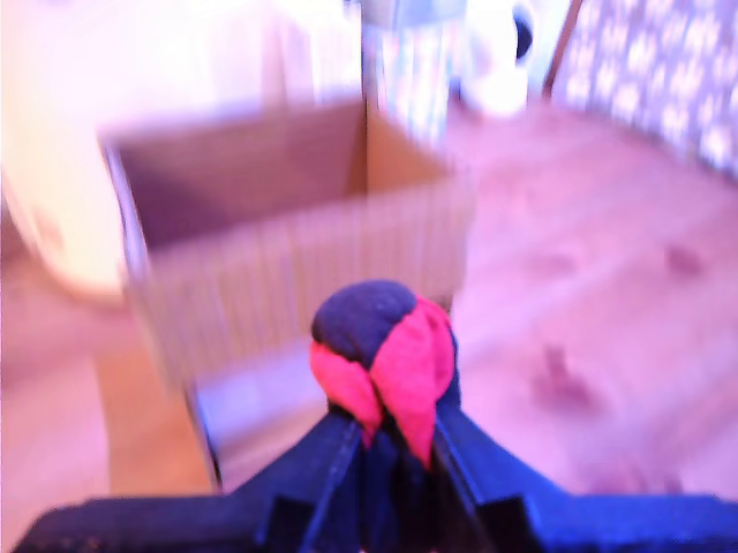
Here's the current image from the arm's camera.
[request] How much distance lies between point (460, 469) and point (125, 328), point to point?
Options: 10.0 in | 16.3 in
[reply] 16.3 in
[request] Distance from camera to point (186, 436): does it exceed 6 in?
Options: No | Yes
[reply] Yes
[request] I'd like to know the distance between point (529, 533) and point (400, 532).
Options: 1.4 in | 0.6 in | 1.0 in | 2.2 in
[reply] 2.2 in
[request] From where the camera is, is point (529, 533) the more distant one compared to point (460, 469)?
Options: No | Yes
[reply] No
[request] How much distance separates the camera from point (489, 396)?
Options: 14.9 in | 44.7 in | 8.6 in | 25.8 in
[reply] 14.9 in
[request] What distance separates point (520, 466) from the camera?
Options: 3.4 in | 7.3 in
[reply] 3.4 in
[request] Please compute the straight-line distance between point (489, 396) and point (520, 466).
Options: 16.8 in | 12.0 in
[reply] 12.0 in
